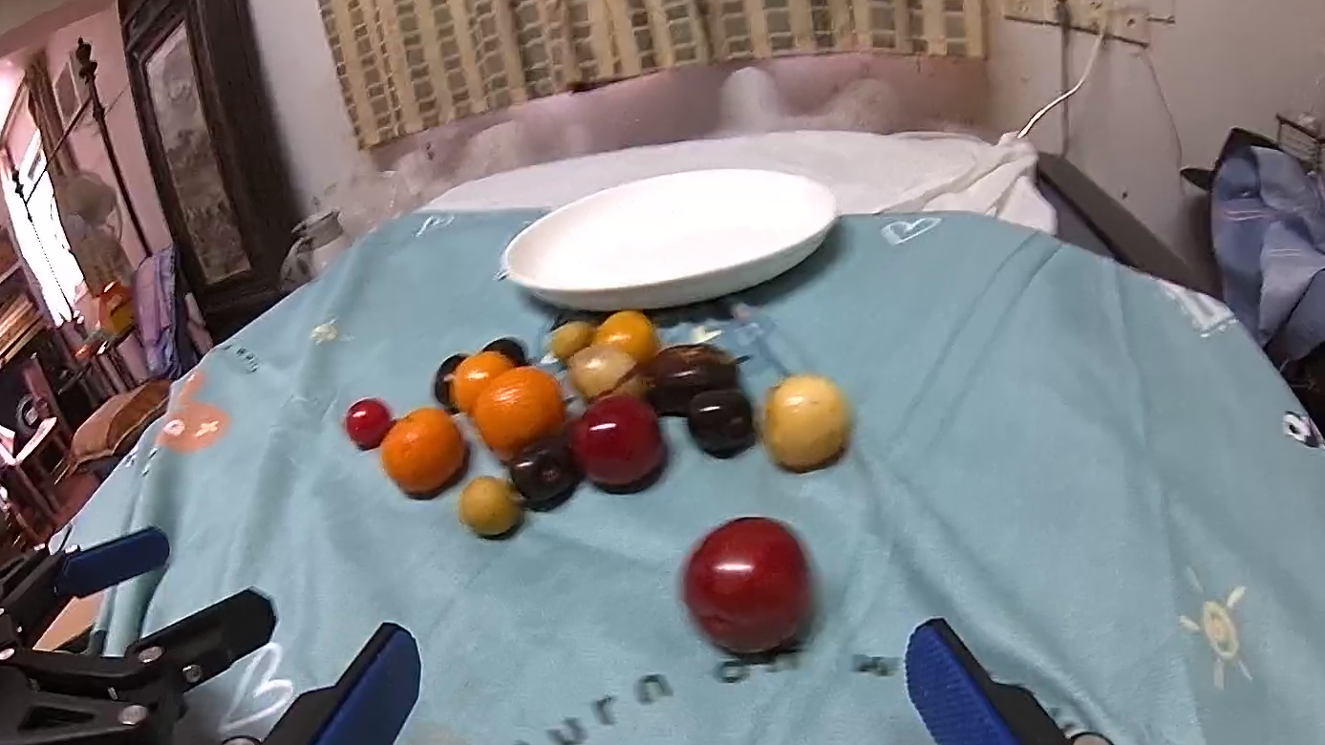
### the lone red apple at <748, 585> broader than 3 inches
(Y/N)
N

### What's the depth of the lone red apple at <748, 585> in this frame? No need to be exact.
6 inches

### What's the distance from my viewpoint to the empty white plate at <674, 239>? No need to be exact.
18 inches

